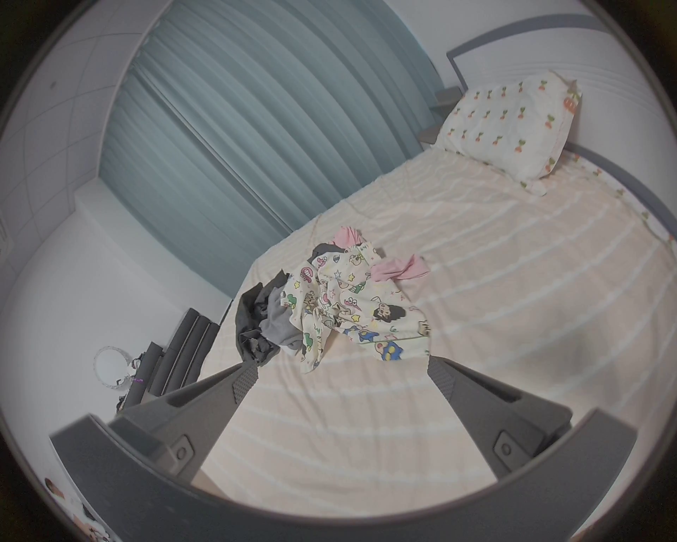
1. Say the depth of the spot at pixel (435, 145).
about 77.0cm
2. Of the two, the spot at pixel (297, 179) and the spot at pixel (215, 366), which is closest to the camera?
the spot at pixel (215, 366)
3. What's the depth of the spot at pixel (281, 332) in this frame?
about 49.8cm
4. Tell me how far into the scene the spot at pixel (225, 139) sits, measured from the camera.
about 110.4cm
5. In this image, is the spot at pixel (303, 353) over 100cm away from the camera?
no
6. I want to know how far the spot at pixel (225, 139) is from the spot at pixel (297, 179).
about 69.2cm
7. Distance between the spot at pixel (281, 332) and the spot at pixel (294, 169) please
about 126.5cm
